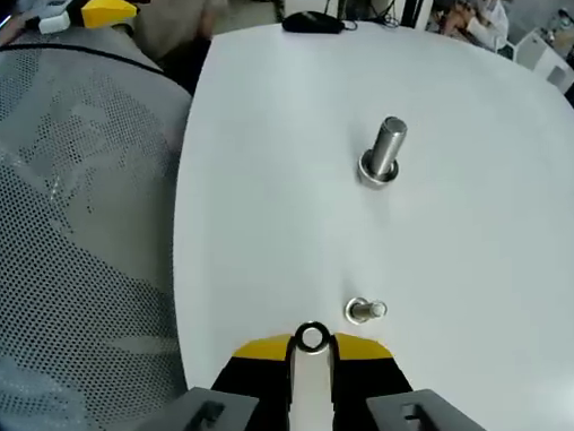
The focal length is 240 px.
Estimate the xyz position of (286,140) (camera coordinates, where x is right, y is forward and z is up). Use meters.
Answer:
(-0.001, 0.233, 0.075)

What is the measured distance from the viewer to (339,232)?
190 millimetres

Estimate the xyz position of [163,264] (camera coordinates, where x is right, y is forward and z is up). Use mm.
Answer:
(-122, 208, -46)

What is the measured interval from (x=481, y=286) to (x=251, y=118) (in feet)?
0.961

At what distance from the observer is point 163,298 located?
0.636 ft

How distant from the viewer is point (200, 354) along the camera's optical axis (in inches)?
6.26

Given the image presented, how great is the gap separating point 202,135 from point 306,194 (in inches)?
5.54

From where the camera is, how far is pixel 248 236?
0.641 feet

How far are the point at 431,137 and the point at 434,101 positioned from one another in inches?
3.18

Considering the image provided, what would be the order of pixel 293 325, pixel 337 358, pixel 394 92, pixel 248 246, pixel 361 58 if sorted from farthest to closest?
pixel 361 58 → pixel 394 92 → pixel 248 246 → pixel 293 325 → pixel 337 358

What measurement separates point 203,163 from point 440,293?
25.2cm

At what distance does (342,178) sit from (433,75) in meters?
0.273

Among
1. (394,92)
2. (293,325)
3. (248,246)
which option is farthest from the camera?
(394,92)

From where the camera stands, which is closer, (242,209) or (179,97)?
(242,209)

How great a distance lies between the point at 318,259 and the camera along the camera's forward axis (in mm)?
183

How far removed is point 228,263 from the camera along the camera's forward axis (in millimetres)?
188

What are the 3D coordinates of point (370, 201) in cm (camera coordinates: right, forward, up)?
(7.2, 19.9, 1.2)

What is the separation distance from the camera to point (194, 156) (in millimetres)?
237

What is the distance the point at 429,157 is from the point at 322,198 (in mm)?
128

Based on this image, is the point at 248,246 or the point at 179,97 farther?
the point at 179,97

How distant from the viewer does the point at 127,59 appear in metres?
0.184

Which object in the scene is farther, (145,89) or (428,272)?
(145,89)

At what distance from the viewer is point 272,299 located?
0.174m
